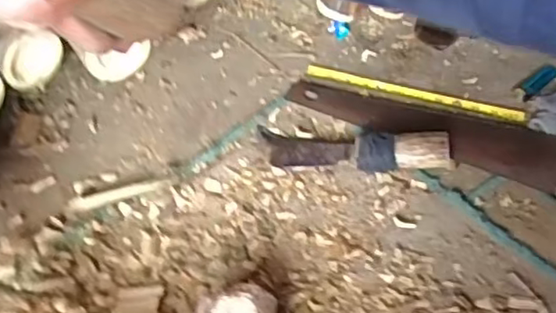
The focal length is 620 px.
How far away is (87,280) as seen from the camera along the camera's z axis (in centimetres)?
65.8

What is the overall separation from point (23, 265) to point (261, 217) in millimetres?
242

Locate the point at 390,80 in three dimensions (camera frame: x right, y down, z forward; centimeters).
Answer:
(15.3, -10.3, 82.7)

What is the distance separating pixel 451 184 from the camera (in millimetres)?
725

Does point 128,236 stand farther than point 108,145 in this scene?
No

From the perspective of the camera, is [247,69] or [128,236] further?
[247,69]

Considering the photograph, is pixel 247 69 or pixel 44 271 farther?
pixel 247 69

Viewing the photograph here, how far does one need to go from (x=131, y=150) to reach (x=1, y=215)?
15.3 cm

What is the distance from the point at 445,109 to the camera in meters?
0.792

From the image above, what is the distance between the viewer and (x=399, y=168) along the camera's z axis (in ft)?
2.364

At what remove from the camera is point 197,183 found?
72.4 centimetres

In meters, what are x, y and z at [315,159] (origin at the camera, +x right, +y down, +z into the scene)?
(0.046, 0.004, 0.736)

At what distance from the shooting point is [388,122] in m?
0.767

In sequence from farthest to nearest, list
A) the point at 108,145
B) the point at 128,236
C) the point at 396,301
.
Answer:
the point at 108,145 → the point at 128,236 → the point at 396,301

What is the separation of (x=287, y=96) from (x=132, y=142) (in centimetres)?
20.1

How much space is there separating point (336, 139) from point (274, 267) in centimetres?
19.2

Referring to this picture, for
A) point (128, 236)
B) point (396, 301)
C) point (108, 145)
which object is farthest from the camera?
point (108, 145)

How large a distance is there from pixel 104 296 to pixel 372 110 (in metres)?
0.375

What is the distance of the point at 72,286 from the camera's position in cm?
65.2

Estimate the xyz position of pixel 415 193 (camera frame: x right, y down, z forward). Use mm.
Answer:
(161, 43, 713)

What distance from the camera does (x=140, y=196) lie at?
0.717m

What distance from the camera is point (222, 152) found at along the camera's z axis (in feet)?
2.480

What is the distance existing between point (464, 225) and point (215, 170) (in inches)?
11.49
